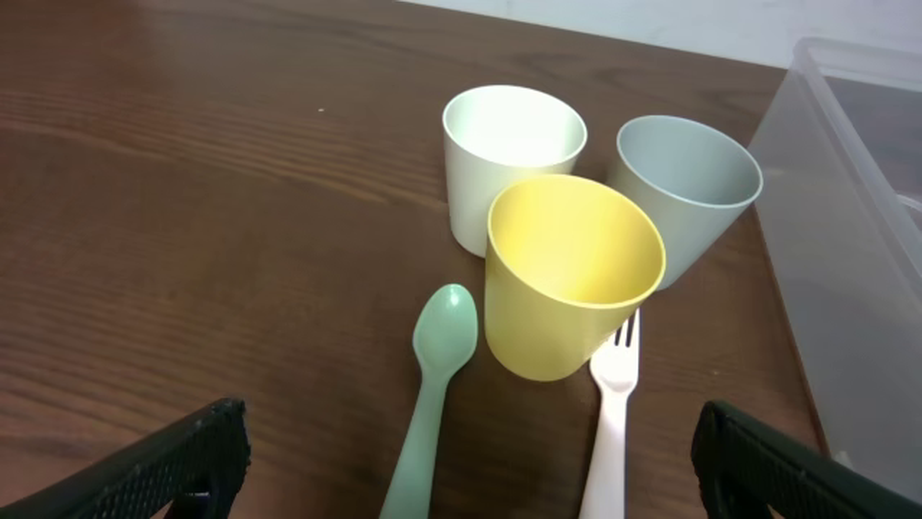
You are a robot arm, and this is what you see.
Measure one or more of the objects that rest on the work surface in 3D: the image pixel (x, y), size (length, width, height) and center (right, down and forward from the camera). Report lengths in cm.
1. yellow cup: [569, 260]; [7.6, 7.3, 8.3]; [4.6, 1.7, 22.8] cm

